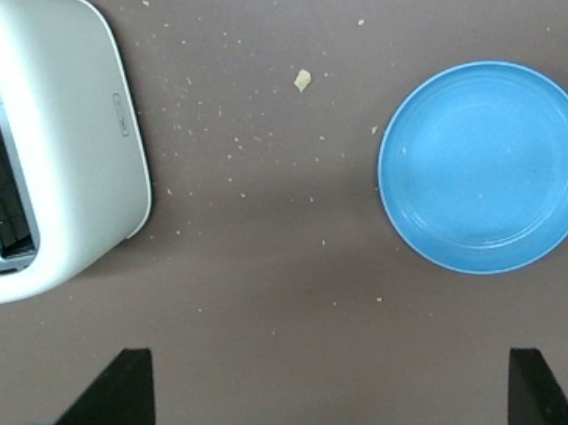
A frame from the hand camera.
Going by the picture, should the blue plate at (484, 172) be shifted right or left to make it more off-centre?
Right

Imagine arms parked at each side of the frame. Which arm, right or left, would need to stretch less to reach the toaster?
Left

